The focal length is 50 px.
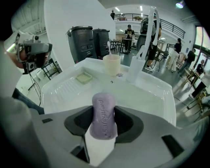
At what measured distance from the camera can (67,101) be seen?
233 millimetres

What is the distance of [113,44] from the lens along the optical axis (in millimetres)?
2800

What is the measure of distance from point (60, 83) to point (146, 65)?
73.60 inches

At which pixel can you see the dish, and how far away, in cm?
[84, 77], 34.0 cm

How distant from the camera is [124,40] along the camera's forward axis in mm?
1994

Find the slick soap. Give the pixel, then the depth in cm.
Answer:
(103, 111), 8.1 cm

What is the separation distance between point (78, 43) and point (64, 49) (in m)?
0.39

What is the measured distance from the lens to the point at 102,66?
0.33m

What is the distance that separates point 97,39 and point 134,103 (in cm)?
185.9

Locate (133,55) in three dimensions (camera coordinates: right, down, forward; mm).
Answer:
(1427, -1351, 2107)

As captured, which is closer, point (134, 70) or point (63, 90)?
point (134, 70)

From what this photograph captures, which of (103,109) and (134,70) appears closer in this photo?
(103,109)

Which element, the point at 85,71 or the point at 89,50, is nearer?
the point at 85,71

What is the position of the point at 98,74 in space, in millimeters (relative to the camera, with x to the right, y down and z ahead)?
(-45, -50, 326)

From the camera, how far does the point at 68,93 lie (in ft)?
0.85

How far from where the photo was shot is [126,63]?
149.3 centimetres

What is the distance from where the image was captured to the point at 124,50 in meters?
2.51

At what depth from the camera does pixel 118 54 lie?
7.290 ft

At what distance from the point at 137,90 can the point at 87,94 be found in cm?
26.9
